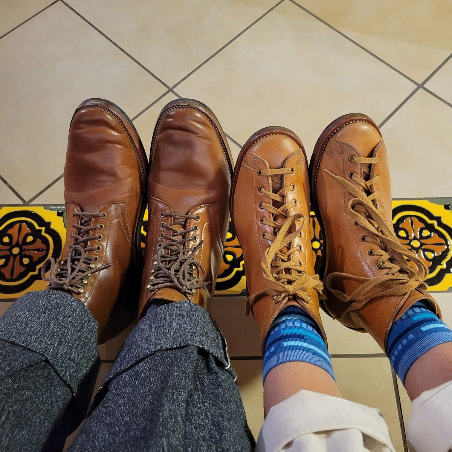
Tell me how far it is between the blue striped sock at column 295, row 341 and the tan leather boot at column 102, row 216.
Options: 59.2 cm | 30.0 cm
30.0 cm
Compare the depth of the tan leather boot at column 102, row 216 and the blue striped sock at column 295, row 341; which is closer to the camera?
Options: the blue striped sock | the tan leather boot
the blue striped sock
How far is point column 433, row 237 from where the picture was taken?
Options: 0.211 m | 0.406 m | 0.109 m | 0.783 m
0.783 m
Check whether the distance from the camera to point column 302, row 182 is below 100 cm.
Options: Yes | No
Yes
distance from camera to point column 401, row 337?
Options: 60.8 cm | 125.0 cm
60.8 cm
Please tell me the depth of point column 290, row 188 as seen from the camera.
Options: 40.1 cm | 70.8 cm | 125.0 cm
70.8 cm
